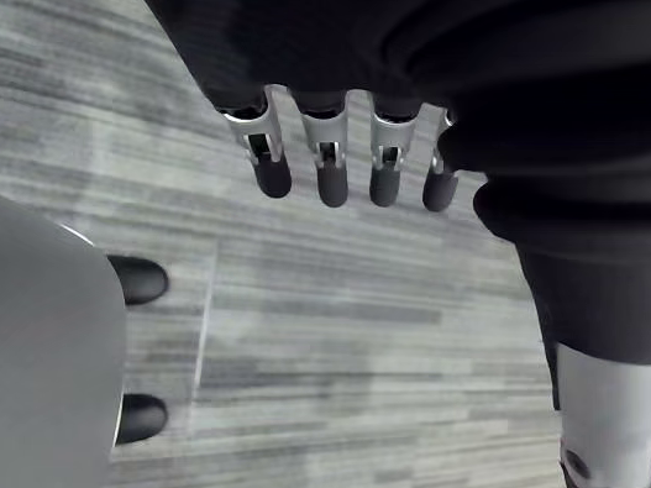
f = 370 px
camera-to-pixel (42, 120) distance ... 0.526m
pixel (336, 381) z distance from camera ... 0.692m
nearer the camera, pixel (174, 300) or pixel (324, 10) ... Pixel (324, 10)
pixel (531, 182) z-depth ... 0.063m
